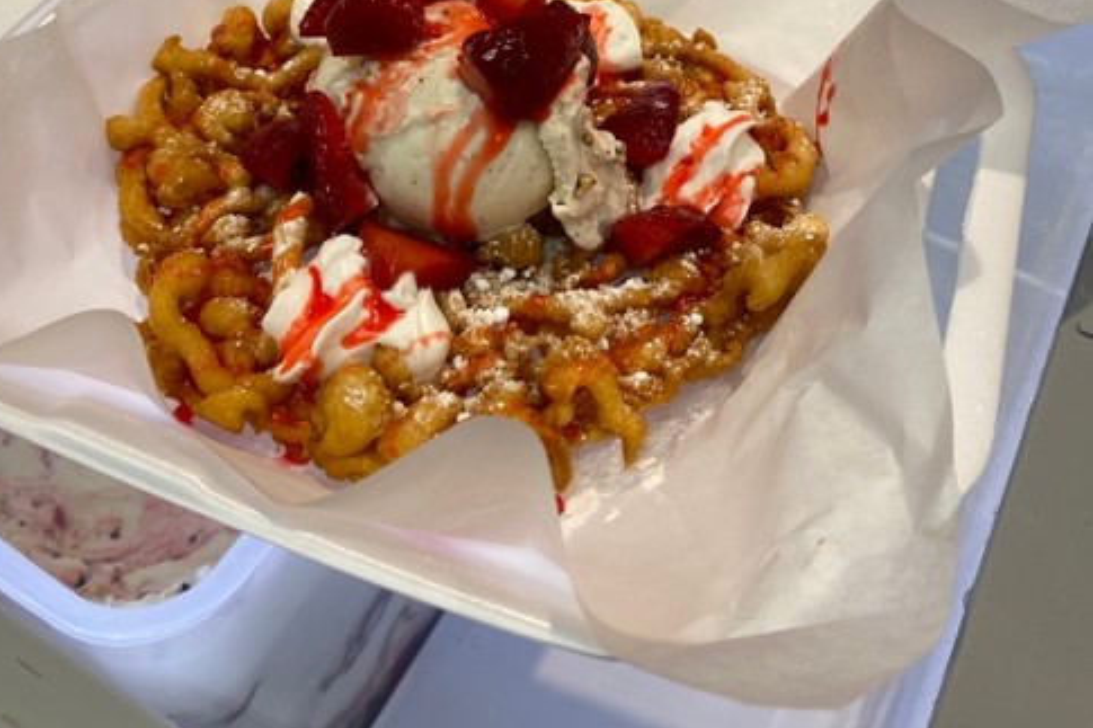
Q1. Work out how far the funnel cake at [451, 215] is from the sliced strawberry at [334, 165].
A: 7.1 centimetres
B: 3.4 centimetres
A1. B: 3.4 centimetres

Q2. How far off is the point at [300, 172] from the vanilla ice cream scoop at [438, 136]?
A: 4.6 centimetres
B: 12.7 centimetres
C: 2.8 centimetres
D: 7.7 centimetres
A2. A: 4.6 centimetres

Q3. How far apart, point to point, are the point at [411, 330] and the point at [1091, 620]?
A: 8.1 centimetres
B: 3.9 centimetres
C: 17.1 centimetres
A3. C: 17.1 centimetres

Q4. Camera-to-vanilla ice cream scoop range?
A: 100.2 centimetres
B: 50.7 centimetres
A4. B: 50.7 centimetres

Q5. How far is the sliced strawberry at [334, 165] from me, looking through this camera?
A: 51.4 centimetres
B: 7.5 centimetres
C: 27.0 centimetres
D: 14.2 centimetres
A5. A: 51.4 centimetres

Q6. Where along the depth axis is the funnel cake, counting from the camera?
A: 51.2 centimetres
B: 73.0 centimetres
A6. A: 51.2 centimetres

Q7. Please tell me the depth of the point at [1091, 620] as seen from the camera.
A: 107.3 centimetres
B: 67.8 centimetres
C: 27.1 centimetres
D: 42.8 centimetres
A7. D: 42.8 centimetres

